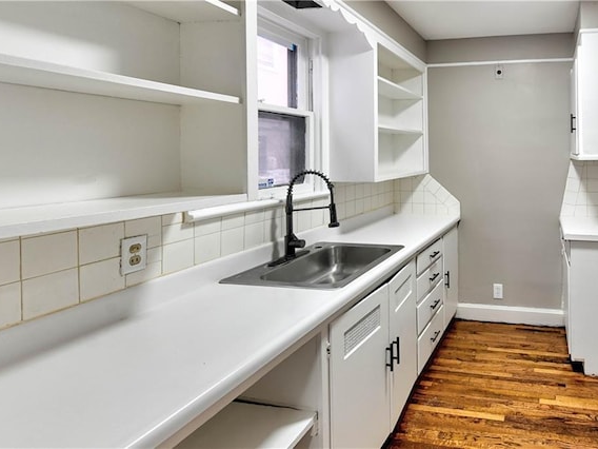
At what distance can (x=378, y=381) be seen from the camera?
8.13 ft

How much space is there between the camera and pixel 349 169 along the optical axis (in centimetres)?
337

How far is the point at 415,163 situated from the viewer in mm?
4795

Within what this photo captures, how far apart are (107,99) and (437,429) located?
2287 mm

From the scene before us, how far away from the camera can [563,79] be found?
182 inches

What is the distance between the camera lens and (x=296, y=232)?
303 cm

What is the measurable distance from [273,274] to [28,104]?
1.29 metres

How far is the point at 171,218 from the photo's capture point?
6.64 feet

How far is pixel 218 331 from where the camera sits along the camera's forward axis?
164 centimetres

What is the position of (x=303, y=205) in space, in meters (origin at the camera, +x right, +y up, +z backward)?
(0.02, 0.10, -3.12)

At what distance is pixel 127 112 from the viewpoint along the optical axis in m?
1.79

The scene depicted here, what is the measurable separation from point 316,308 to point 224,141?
1.97 feet

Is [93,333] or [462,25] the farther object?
[462,25]

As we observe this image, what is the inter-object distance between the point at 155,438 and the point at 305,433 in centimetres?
84

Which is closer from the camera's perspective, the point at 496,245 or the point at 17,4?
the point at 17,4

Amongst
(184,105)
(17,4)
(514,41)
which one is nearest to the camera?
(17,4)

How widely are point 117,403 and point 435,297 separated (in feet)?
9.47

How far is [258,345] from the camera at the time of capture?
59.5 inches

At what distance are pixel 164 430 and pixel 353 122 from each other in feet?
8.25

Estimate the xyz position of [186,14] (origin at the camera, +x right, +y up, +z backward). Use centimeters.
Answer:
(-35, 65, -183)

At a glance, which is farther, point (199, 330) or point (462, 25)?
point (462, 25)

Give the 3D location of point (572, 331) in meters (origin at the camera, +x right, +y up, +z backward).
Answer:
(1.70, -0.66, -3.71)

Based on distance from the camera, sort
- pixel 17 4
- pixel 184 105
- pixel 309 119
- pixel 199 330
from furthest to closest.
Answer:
pixel 309 119 > pixel 184 105 > pixel 199 330 > pixel 17 4
